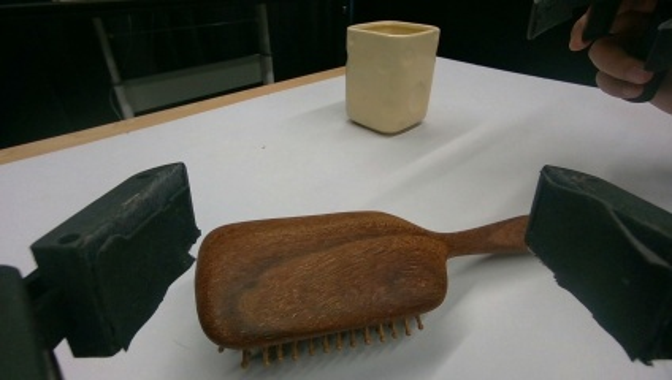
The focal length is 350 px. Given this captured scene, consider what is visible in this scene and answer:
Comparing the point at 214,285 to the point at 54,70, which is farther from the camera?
the point at 54,70

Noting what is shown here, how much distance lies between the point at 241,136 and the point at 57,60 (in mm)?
1423

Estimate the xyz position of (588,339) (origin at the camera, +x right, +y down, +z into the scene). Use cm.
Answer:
(14.0, 8.3, 18.9)

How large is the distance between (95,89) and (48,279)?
1.775 m

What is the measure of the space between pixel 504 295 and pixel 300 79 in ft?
1.717

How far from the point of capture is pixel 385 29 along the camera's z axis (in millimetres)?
414

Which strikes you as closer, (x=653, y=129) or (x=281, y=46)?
(x=653, y=129)

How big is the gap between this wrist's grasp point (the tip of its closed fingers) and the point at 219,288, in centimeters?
8.7

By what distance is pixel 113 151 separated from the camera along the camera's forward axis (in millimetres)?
371

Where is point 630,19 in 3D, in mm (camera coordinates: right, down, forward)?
(224, -130, 261)

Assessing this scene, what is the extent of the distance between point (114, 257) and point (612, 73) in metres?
0.342

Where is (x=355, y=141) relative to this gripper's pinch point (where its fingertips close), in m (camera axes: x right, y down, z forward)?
(0.018, -0.051, 0.285)

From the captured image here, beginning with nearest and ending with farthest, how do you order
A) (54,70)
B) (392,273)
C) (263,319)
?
(263,319)
(392,273)
(54,70)

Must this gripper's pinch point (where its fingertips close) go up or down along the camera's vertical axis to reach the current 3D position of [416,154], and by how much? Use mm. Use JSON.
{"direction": "up", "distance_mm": 34}

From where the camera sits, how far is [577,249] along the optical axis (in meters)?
0.066

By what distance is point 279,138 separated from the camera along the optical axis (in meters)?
0.398

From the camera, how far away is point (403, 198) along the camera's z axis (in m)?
0.301

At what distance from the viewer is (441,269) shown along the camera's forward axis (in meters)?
0.187

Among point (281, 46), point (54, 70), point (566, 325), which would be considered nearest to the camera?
point (566, 325)

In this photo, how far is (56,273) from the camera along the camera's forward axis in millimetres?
54

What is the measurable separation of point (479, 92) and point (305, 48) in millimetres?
2120

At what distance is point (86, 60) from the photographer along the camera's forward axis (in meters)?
1.399

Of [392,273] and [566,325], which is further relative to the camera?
[566,325]

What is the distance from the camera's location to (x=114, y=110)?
1.544 metres

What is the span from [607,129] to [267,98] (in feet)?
1.490

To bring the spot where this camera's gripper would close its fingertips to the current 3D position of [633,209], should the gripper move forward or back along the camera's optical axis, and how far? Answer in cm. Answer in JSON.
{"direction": "back", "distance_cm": 5.0}

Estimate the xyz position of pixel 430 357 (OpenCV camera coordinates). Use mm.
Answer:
(50, 88, 181)
